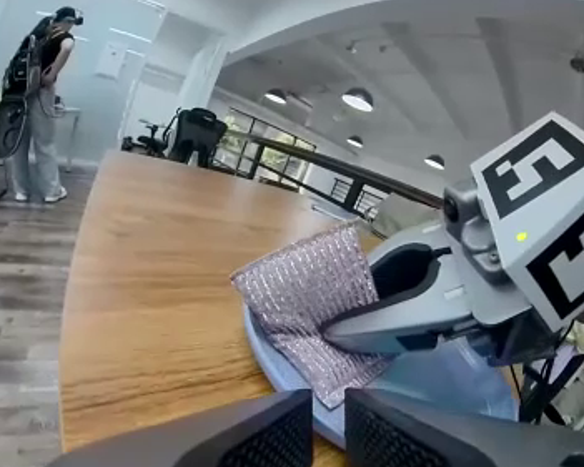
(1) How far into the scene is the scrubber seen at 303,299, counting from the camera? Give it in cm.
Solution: 16.5 centimetres.
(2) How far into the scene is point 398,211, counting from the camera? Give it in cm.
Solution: 84.6 centimetres.
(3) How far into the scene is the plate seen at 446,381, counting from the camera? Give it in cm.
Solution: 17.5 centimetres.
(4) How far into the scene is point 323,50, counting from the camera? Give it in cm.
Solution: 475.4 centimetres.
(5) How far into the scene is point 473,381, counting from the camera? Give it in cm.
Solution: 17.5 centimetres.
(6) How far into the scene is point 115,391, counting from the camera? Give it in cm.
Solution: 10.7 centimetres.
